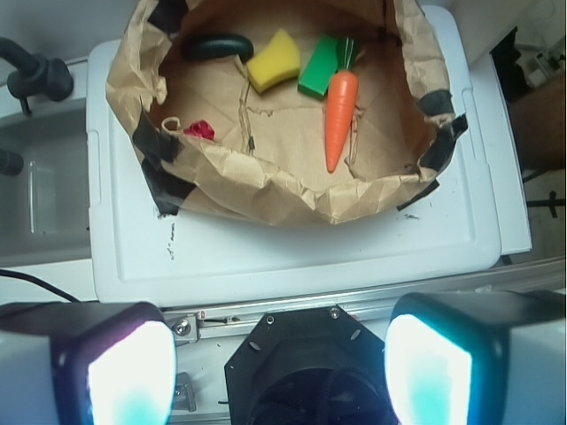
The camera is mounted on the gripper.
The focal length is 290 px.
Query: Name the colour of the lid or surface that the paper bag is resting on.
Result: White
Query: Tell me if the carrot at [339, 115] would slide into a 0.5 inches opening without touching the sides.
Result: no
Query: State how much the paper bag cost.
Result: The photo can't tell us what the paper bag cost.
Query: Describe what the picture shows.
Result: An open brown paper bag with black tape on its edges sits on a white surface beside a sink, holding a toy-like carrot, a yellow piece, a green block and a dark rounded object, with glowing gripper fingers in the foreground.
